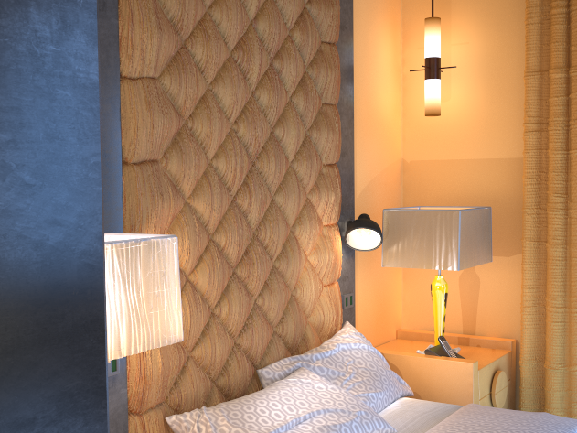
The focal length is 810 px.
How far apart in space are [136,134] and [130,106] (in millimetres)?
95

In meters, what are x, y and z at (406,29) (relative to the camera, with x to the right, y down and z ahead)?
(0.69, -1.10, 4.79)

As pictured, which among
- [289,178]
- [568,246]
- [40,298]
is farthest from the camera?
[568,246]

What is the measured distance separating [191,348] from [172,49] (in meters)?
1.12

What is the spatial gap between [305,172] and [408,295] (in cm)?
145

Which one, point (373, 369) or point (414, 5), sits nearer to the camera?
point (373, 369)

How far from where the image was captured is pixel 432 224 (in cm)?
401

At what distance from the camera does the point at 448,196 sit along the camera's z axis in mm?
4689

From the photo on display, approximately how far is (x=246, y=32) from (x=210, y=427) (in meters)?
1.60

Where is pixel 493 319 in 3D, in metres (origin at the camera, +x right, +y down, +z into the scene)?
(1.16, 0.58, 4.57)

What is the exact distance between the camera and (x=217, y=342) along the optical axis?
3.18 m

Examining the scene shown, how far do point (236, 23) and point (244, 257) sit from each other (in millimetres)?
950

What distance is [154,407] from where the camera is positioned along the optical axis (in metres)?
2.91

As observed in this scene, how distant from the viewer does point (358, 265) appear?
4389mm

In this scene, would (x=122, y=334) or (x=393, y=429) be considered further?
(x=393, y=429)

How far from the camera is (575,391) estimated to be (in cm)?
412

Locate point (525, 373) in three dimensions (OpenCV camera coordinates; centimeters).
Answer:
(126, 83, 429)

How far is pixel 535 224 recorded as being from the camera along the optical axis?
167 inches

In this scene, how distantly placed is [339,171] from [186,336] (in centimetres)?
140

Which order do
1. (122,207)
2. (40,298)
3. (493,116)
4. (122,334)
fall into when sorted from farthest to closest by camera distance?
1. (493,116)
2. (122,207)
3. (122,334)
4. (40,298)

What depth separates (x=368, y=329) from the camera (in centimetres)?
449

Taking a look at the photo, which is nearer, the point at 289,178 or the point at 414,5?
the point at 289,178

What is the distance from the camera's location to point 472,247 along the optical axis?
161 inches
